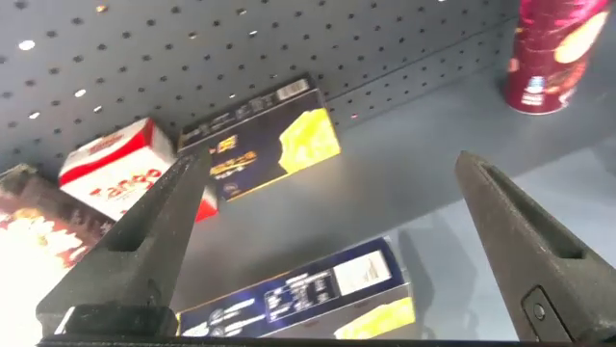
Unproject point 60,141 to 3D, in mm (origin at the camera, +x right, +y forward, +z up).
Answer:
(-253, 319, 37)

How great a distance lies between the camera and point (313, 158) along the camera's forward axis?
0.389 meters

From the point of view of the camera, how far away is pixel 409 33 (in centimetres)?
34.4

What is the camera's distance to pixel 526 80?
12.76 inches

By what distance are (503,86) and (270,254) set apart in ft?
1.147

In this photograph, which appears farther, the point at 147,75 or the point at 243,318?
the point at 147,75

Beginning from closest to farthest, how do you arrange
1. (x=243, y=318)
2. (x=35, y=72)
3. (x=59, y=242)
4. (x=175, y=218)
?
1. (x=175, y=218)
2. (x=243, y=318)
3. (x=35, y=72)
4. (x=59, y=242)

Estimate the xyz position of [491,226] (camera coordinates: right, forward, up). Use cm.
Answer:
(5.7, 9.6, -1.5)

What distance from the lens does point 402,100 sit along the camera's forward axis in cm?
40.4

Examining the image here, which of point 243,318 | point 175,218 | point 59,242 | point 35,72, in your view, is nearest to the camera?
point 175,218

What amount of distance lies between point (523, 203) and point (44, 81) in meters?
0.359

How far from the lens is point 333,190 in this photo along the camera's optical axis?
1.208 ft

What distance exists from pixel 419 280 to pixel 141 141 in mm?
288

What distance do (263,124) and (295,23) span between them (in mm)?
104

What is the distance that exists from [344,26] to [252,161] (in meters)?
0.175

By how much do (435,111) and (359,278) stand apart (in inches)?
10.82

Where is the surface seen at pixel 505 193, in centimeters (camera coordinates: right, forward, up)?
(5.9, 9.3, -0.5)

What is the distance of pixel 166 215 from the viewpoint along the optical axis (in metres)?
0.088

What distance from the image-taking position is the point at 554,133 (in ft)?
1.101

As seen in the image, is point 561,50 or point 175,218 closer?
point 175,218

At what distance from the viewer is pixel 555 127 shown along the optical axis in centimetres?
34.0

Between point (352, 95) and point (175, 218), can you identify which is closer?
point (175, 218)

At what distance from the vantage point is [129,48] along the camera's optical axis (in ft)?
0.903
